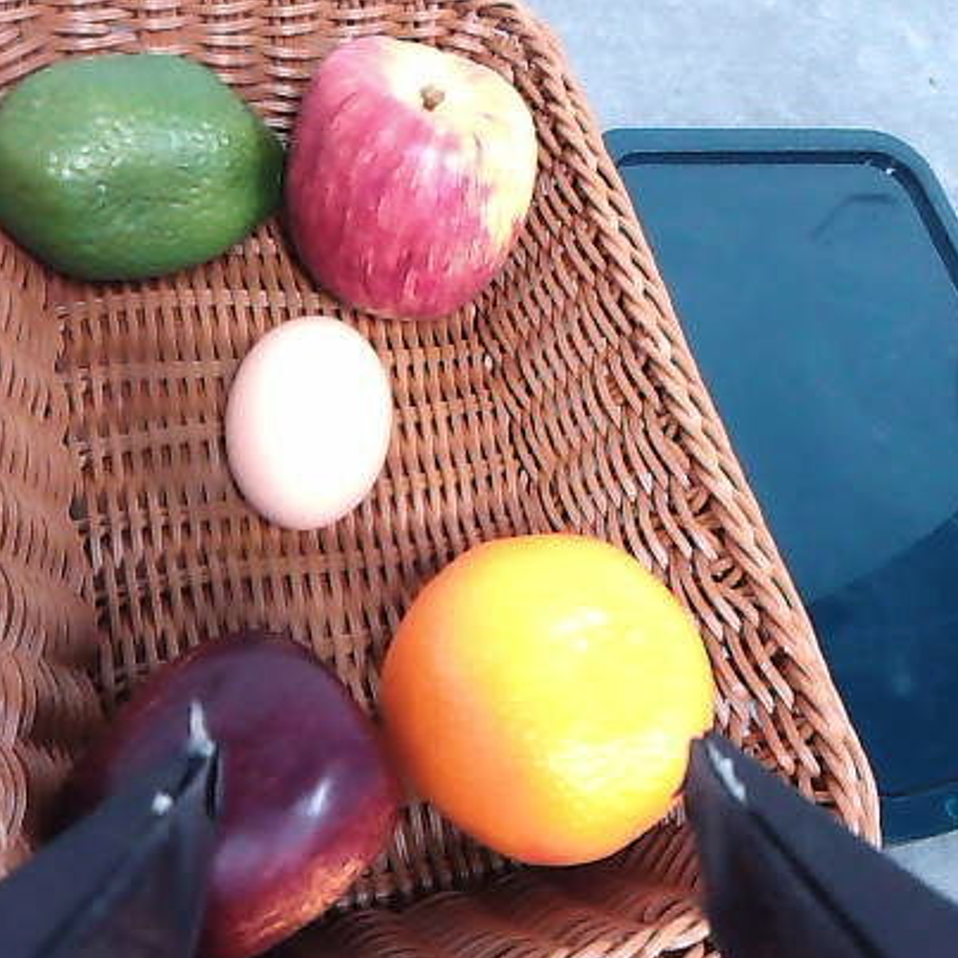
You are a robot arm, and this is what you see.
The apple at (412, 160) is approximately 0.066 meters in width.
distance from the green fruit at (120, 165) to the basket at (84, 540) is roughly 0.097 meters
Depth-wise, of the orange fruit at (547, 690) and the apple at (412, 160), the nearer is the orange fruit.
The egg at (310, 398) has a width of 0.042 meters.
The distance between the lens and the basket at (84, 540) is 0.280 meters.
